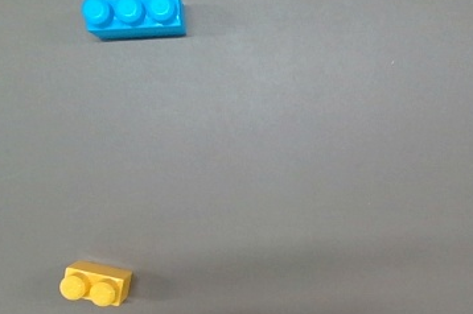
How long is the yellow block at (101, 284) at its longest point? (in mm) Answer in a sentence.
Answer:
Judging from the image, the yellow block at (101, 284) is about 68 mm long.
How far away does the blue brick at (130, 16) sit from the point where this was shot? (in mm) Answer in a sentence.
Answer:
From the viewpoint of this photo, the blue brick at (130, 16) is 502 mm away.
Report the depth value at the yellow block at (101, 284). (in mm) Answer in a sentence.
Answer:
The picture puts the yellow block at (101, 284) at a depth of 536 mm.
